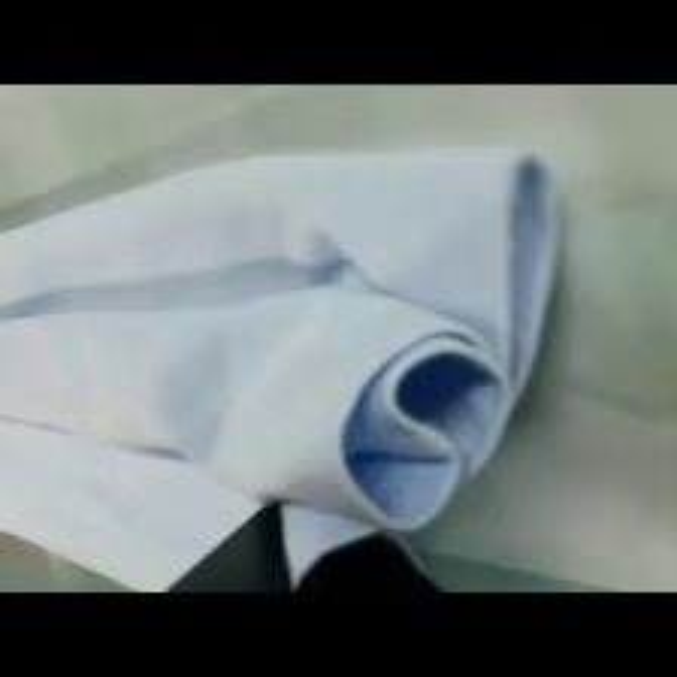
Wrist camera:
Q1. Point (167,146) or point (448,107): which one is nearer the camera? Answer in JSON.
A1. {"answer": "point (448,107)"}

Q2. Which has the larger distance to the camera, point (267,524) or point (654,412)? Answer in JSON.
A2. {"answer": "point (267,524)"}

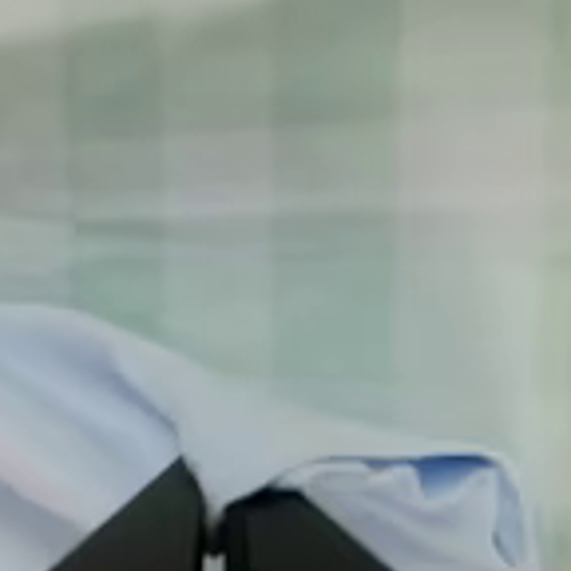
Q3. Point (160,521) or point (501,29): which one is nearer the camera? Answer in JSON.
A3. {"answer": "point (160,521)"}

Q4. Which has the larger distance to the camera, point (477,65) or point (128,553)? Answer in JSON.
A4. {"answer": "point (477,65)"}

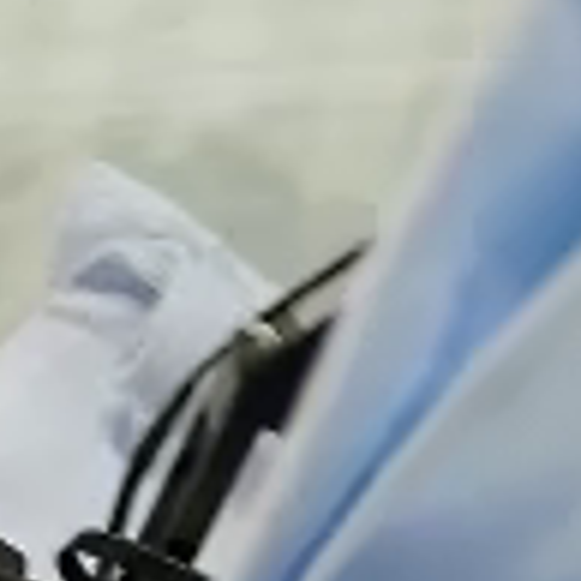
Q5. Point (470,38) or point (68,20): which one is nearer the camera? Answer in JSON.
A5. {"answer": "point (470,38)"}

